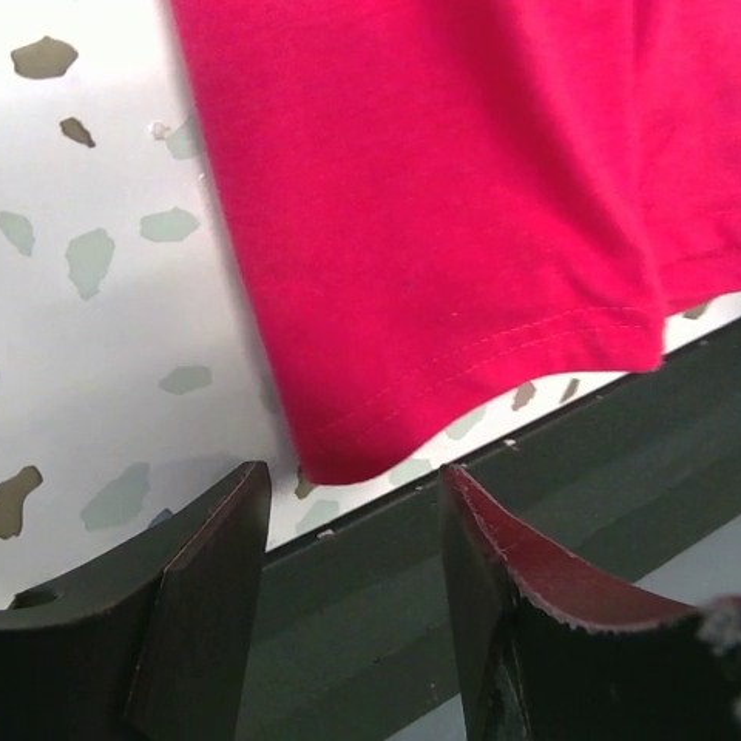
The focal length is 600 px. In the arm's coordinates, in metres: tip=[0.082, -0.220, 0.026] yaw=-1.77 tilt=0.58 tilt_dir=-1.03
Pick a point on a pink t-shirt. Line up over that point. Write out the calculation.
Pink t-shirt: pixel (479, 193)
Going straight down, the gripper lands at: (330, 446)
Gap right in the image ≈ 0.041 m
Gap up in the image ≈ 0.062 m
Image right, in the arm's axes = (cos(yaw), sin(yaw)) = (cos(-1.77), sin(-1.77)) = (-0.198, -0.980)
Image up, in the arm's axes = (-sin(yaw), cos(yaw)) = (0.980, -0.198)
Move = gap right · image right + gap up · image up = 0.041 · (-0.198, -0.980) + 0.062 · (0.980, -0.198) = (0.053, -0.052) m
New position = tip + move = (0.082, -0.220) + (0.053, -0.052) = (0.135, -0.272) m
Length of the move = √(0.053² + (-0.052)²) = 0.074 m
Already lined up (within 0.02 m)? 0.074 ≥ 0.02, so no
